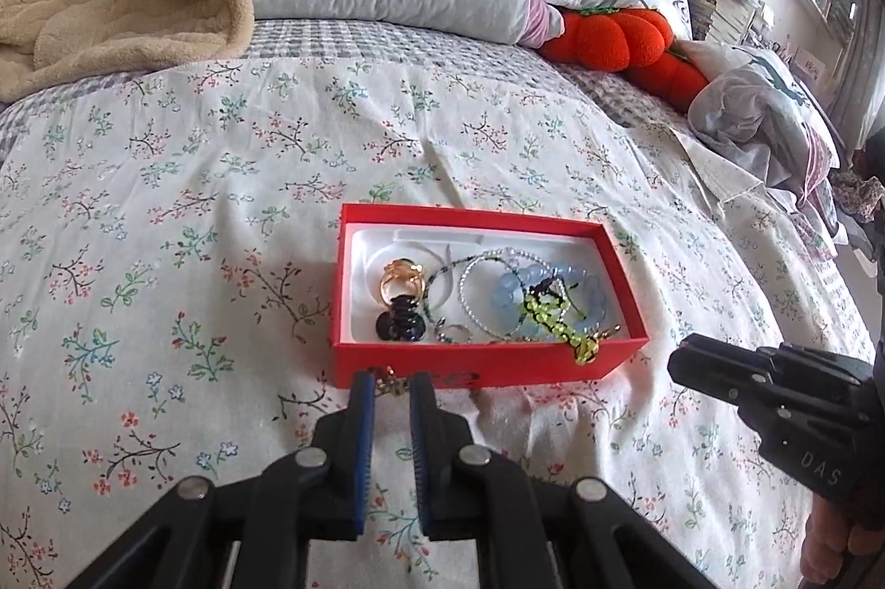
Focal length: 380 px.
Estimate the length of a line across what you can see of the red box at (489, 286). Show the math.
Real size ≈ 10.6 cm
Edge pixels: (489, 211), (490, 386)
Size in the image = √((490 - 489)² + (386 - 211)²) = 175 px
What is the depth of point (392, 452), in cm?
19.1
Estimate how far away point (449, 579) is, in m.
0.149
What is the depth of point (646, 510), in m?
0.168
